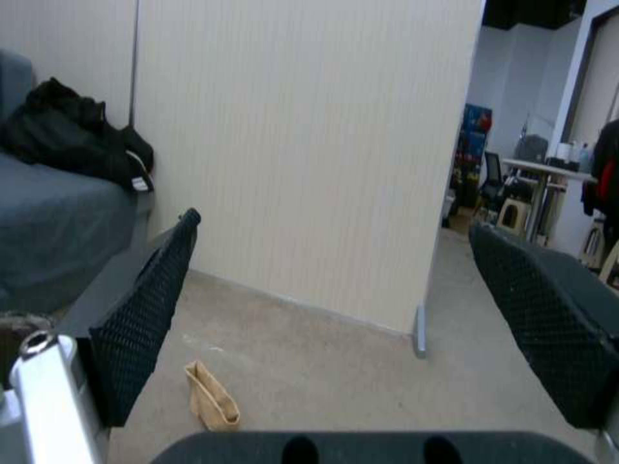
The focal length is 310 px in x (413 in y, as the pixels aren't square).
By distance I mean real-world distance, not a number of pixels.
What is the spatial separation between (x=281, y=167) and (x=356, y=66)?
0.411m

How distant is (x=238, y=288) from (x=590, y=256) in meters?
3.742

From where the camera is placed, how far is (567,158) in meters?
2.663

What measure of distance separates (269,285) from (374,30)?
871mm

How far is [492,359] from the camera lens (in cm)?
133.4

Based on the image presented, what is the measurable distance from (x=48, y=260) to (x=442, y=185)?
4.268 feet

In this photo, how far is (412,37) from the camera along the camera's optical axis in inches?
46.01

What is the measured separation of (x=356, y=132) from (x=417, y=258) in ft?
1.489

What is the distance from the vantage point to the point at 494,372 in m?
1.252

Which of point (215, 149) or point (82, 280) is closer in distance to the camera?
point (82, 280)

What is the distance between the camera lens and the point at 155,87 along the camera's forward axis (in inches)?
50.41

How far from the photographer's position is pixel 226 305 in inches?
48.15

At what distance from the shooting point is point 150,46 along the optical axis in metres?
1.256

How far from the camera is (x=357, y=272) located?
52.33 inches

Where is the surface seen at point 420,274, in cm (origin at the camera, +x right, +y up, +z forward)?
(44.5, -12.2, 130.5)

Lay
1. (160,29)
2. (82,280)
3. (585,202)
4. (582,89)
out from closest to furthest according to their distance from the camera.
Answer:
(82,280), (160,29), (585,202), (582,89)

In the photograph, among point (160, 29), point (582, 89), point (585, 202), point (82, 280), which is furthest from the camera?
point (582, 89)

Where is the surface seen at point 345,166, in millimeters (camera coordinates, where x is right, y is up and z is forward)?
(134, 203, 1268)

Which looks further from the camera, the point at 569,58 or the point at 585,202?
the point at 569,58

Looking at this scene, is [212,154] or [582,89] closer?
[212,154]

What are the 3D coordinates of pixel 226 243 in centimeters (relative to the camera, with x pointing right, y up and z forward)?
(-36.5, -3.0, 136.4)

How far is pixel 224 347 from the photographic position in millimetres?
1007

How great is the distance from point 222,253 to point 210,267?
0.073m
